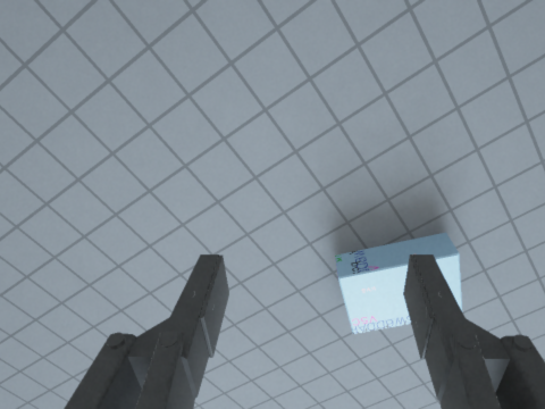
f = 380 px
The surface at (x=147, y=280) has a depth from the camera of 25 cm.
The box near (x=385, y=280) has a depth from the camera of 21 cm.
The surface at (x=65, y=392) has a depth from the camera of 31 cm.
